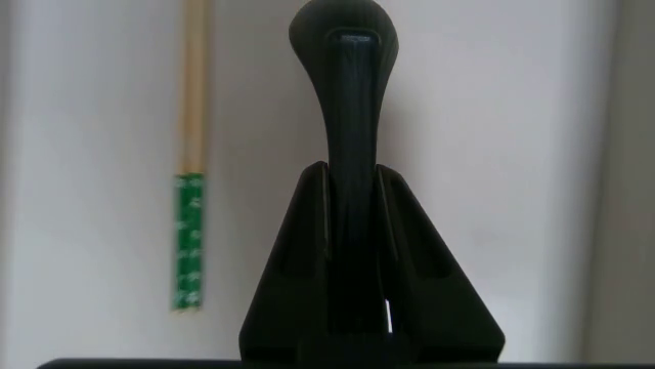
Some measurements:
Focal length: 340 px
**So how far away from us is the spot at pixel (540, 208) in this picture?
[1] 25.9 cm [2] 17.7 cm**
2

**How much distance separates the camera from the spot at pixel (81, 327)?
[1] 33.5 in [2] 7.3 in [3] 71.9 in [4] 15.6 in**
2

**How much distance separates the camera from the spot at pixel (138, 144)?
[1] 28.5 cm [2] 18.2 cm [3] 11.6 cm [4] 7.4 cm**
2

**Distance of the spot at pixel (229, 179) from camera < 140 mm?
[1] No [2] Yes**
1

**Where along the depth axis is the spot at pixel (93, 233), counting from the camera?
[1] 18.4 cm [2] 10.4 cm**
1

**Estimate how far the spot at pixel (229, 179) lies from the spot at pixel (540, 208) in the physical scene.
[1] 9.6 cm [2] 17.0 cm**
2

